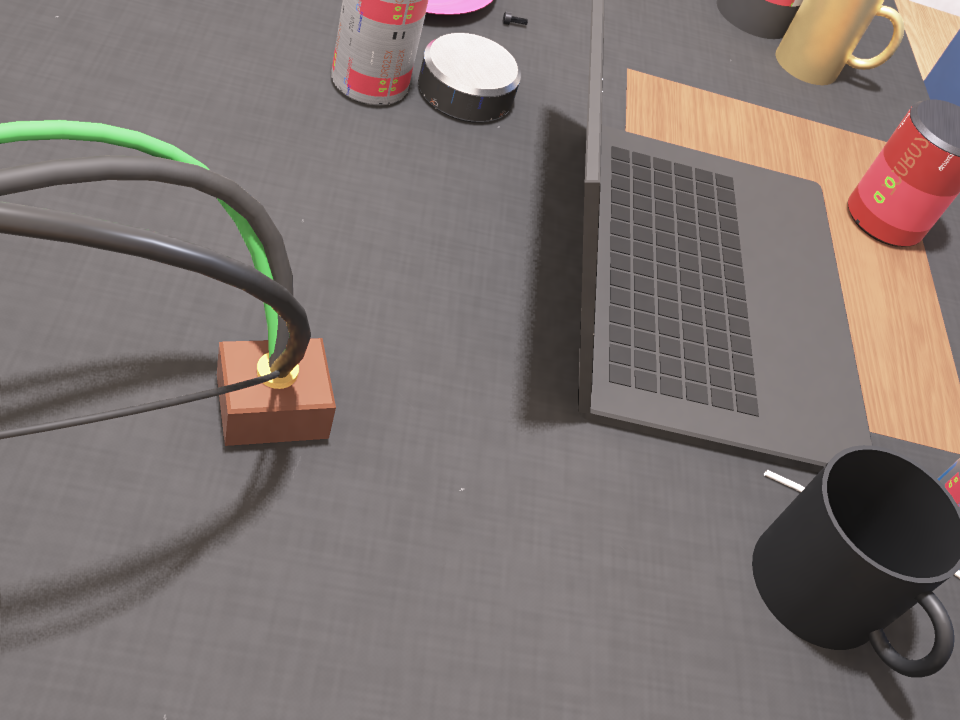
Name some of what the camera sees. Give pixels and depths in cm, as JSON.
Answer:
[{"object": "can", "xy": [911, 176], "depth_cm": 84.9}]

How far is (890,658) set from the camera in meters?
0.601

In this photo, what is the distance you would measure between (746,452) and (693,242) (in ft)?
0.648

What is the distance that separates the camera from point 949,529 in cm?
60.3

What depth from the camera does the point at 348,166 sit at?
0.796 meters

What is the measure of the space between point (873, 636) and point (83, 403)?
493 millimetres

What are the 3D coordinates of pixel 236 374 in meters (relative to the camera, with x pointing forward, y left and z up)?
(0.602, 0.144, -0.009)

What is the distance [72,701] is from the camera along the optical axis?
502 mm

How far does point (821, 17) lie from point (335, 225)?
0.559 m

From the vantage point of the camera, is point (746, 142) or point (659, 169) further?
point (746, 142)

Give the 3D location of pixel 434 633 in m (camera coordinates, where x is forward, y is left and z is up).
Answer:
(0.570, 0.025, -0.153)

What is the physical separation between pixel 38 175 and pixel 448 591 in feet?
1.020

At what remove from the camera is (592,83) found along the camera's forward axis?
594 millimetres

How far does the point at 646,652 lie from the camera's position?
0.595m

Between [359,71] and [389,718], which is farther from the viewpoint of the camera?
[359,71]

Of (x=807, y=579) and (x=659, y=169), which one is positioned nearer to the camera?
(x=807, y=579)

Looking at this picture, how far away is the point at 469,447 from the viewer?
65.6 centimetres

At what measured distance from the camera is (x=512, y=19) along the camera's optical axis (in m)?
0.973
